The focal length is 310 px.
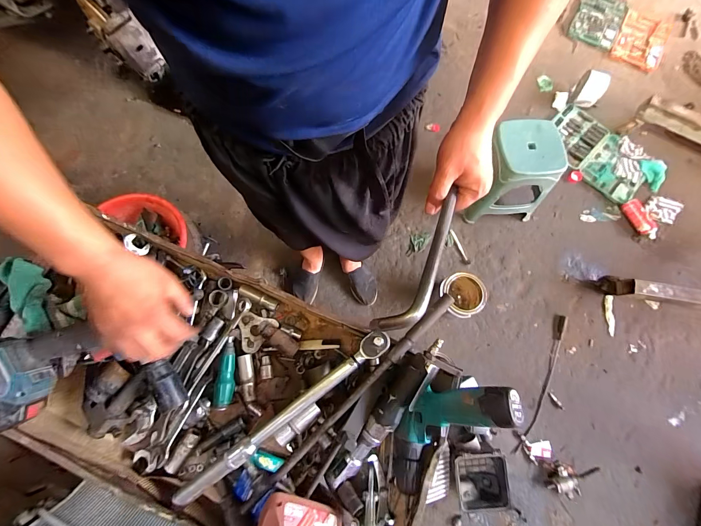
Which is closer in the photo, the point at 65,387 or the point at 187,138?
the point at 65,387

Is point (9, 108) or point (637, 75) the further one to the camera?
point (637, 75)

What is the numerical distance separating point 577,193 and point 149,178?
2.026 meters

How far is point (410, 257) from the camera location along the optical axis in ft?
4.487

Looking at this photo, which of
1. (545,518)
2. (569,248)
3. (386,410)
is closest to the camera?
(386,410)

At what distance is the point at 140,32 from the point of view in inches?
36.46

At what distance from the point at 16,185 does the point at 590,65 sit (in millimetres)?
2402

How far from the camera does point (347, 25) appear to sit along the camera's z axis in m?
0.257

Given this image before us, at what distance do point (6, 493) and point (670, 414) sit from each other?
2.145m

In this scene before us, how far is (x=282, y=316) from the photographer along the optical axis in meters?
0.575

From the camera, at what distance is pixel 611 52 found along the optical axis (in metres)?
1.710

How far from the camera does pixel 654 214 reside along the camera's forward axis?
1.435 m

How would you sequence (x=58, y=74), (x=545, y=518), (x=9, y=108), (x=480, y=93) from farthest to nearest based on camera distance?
(x=58, y=74) > (x=545, y=518) > (x=480, y=93) > (x=9, y=108)

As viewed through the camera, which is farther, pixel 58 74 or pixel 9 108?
pixel 58 74

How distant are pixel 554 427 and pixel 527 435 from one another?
0.108 metres

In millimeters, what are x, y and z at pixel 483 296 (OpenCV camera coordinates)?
(517, 131, 1204)

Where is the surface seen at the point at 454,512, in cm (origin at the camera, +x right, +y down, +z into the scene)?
(36.1, 86.8, 108.3)

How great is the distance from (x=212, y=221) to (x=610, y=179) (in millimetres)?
1880

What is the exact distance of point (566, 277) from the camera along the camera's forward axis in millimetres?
1346

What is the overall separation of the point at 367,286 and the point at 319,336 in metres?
0.729

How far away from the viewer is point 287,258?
4.333 feet

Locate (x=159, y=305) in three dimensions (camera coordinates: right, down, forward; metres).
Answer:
(-0.241, 0.054, 0.391)

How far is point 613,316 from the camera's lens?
4.293 feet
